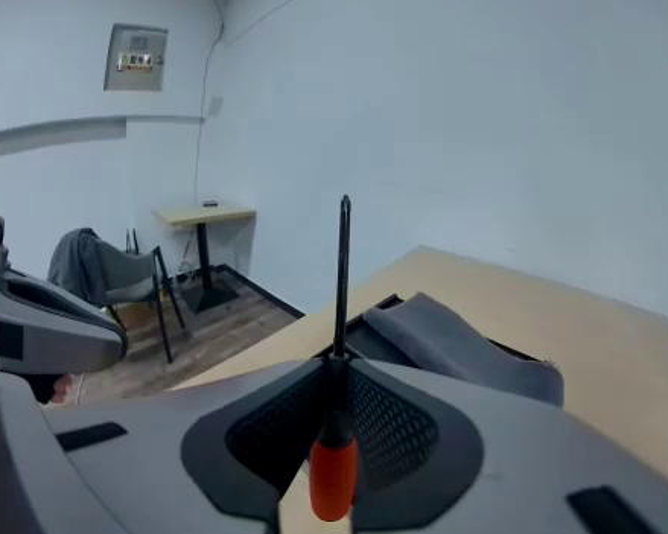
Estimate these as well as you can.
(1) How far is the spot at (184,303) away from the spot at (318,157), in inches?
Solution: 60.3
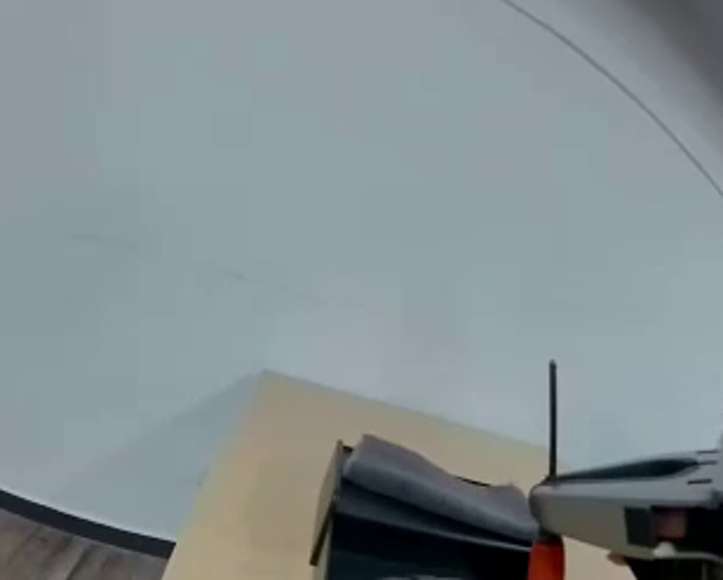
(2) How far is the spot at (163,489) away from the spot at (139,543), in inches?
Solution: 9.8
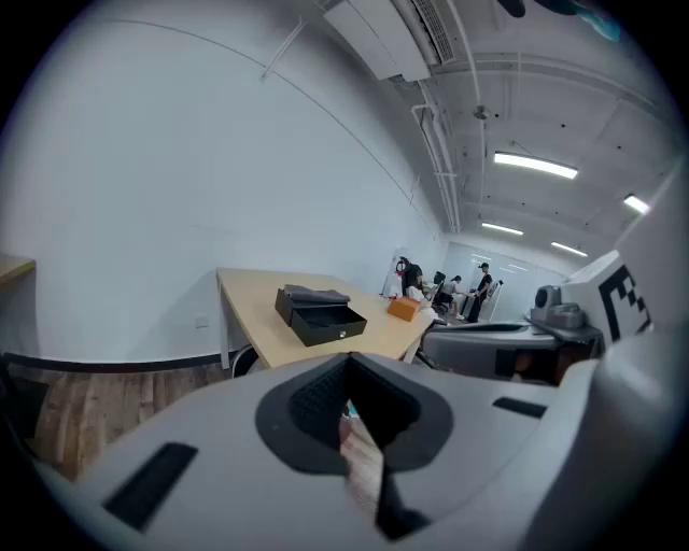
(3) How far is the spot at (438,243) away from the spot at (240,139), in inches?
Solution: 195.4
